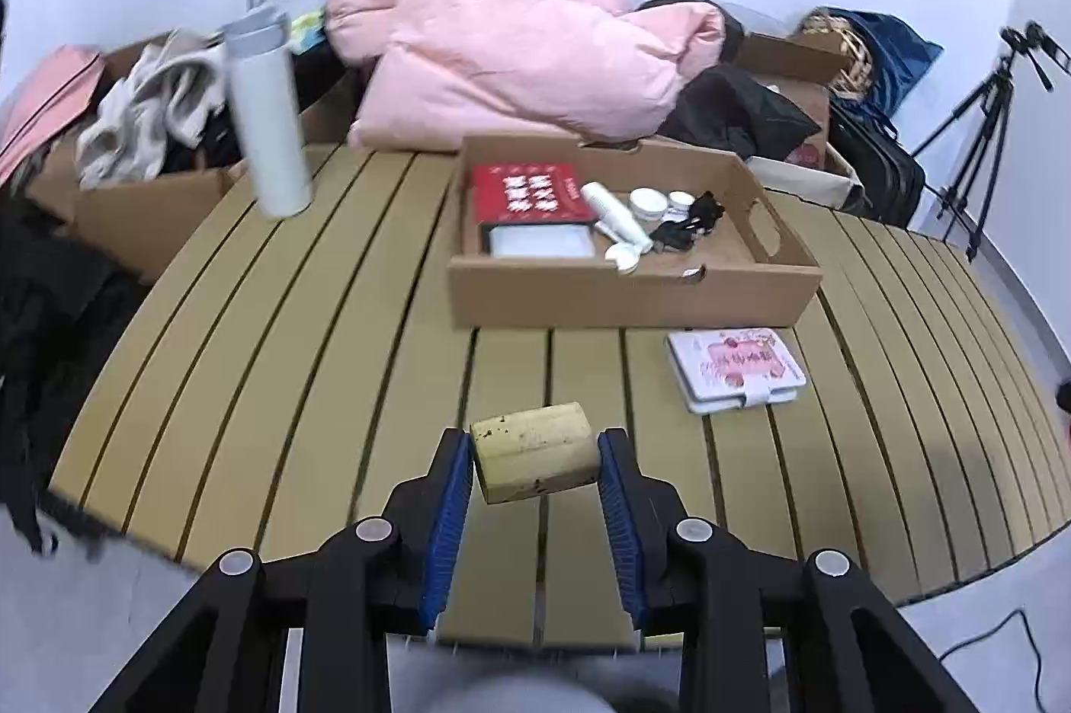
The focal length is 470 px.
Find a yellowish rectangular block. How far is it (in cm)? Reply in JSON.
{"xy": [534, 452], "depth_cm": 11.7}
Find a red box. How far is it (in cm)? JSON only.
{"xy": [529, 193], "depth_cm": 44.4}
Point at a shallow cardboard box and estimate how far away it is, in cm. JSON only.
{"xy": [636, 287], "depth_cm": 34.3}
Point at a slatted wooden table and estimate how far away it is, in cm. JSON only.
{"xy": [308, 325], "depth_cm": 35.7}
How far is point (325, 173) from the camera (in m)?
0.52
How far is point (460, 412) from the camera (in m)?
0.32
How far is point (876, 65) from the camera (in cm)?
71.8
